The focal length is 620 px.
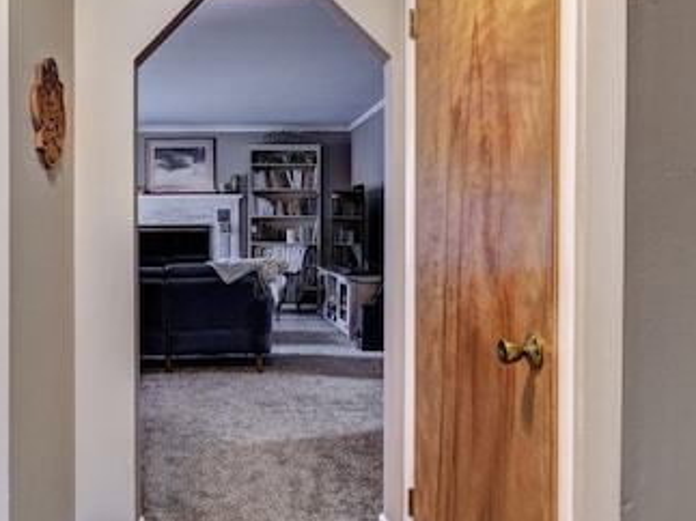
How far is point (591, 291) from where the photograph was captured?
40.2 inches

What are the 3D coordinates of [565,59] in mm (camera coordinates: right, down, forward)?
(358, -342, 1084)

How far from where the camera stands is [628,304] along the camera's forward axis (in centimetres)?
101

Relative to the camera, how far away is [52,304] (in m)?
1.75

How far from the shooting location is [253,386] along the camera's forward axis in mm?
4344

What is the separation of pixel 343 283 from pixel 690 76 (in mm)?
5760

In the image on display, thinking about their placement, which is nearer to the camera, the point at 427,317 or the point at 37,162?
the point at 37,162

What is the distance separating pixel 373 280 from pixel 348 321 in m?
0.57

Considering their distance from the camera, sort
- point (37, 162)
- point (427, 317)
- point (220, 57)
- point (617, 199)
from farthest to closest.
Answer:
point (220, 57) → point (427, 317) → point (37, 162) → point (617, 199)

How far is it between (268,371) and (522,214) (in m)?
3.79

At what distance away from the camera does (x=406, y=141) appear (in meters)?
2.08

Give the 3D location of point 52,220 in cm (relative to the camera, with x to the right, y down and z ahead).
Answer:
(-88, -12, 174)

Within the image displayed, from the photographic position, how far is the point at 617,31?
3.23ft

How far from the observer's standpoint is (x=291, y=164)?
831cm

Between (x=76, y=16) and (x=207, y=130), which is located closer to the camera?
(x=76, y=16)

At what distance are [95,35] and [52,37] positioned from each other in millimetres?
290

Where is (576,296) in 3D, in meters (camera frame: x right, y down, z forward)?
(0.36, 0.05, 1.07)

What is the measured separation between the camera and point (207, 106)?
6.86 meters

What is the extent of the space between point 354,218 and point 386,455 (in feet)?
19.0

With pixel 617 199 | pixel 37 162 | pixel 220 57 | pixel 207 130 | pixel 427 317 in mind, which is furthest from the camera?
pixel 207 130

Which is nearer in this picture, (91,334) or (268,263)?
(91,334)

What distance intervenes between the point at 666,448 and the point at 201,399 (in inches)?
131

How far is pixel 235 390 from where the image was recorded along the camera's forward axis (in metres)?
4.22
